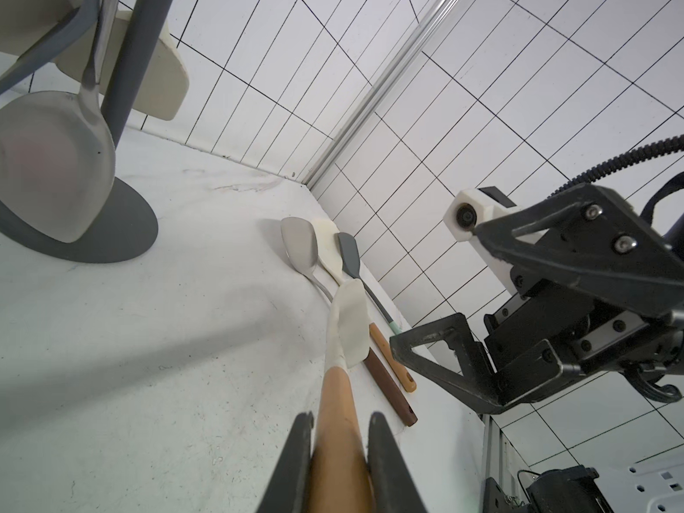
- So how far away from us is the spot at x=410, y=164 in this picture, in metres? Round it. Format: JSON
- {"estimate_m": 0.74}
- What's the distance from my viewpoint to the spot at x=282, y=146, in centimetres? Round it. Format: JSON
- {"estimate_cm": 72}
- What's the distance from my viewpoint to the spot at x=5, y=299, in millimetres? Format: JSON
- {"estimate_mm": 197}
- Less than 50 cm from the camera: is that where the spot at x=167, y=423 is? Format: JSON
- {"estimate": true}
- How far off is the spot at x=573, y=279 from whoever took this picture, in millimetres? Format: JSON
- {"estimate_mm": 129}
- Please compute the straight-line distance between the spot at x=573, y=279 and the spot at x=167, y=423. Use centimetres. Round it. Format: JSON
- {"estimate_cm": 27}
